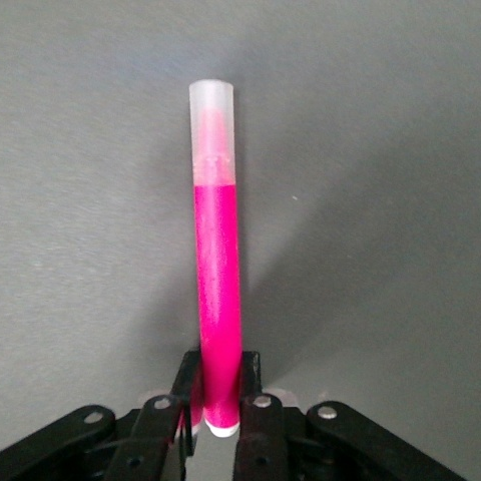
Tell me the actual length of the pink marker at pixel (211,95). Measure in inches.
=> ~5.2 in.
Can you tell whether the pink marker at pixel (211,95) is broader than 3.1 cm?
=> No.
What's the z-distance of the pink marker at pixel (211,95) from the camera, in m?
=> ~0.132 m.
